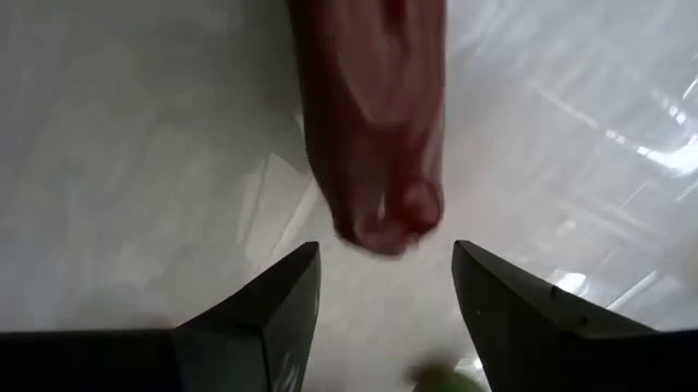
Fingers up or down in cam image for the dark red toy chili pepper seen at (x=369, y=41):
up
